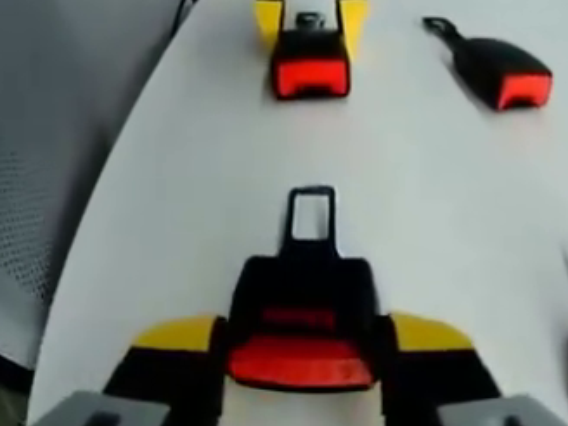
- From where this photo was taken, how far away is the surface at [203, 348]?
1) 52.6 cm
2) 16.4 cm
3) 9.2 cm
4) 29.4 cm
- 3) 9.2 cm
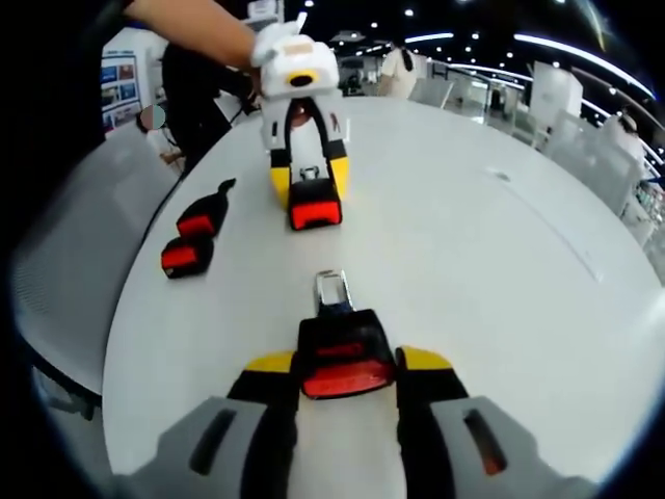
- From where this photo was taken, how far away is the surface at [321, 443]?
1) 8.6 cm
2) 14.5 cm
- 1) 8.6 cm
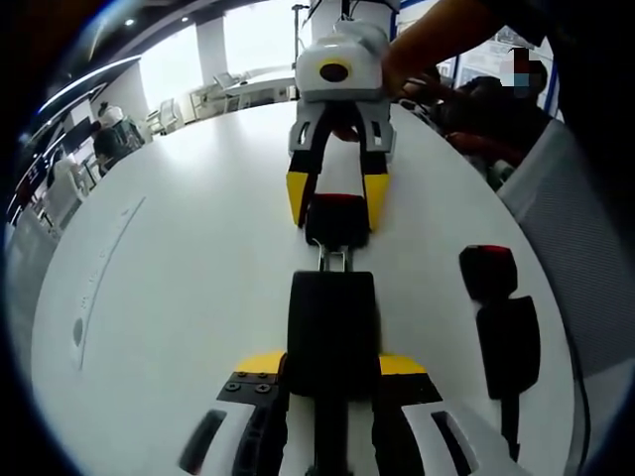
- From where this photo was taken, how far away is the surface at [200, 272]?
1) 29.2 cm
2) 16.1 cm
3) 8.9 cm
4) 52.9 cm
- 2) 16.1 cm
